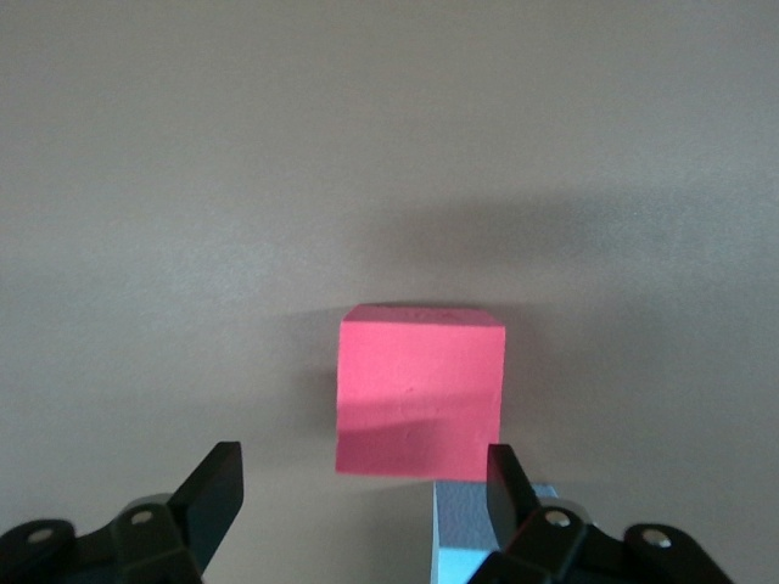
To aim at the red block @ (420, 391), where should the TCP go, across and up or down? Use a full sentence.
=> The sideways and vertical offset from the gripper's axis to the red block @ (420, 391) is 2 cm to the right and 3 cm up.
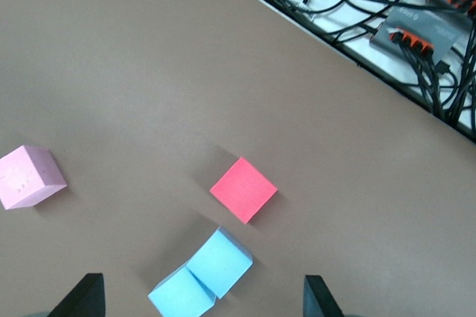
To aim at the red block @ (243, 190), where should the TCP go, across and up or down? Use a full sentence.
=> The sideways and vertical offset from the gripper's axis to the red block @ (243, 190) is 3 cm to the right and 1 cm up.
